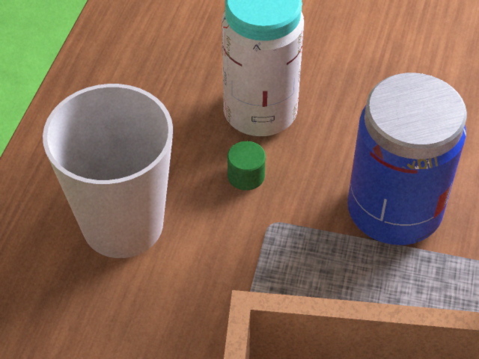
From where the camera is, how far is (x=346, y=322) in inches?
22.72

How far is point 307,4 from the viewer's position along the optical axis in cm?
90.0

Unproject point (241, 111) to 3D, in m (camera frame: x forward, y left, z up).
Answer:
(0.784, -0.001, 0.053)

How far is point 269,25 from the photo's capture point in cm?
71.1

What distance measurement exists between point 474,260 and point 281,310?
0.719 feet

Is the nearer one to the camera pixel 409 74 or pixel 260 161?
pixel 409 74

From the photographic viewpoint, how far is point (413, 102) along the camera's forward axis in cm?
67.3

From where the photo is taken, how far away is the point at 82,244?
2.453 feet

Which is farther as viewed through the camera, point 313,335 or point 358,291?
point 358,291

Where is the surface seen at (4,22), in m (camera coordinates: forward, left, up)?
(1.944, 0.451, 0.303)

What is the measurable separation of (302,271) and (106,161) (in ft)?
0.541

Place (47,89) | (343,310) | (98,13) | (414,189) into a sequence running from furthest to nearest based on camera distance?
(98,13)
(47,89)
(414,189)
(343,310)

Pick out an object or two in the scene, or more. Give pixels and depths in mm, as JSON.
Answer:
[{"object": "cylinder", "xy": [246, 165], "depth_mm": 759}, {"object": "cup", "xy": [109, 150], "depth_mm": 739}]

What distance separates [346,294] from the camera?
28.36 inches

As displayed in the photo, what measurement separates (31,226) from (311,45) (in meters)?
0.287

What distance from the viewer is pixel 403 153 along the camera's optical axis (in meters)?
0.660

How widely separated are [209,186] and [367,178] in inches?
5.48

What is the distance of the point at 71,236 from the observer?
75.2 cm
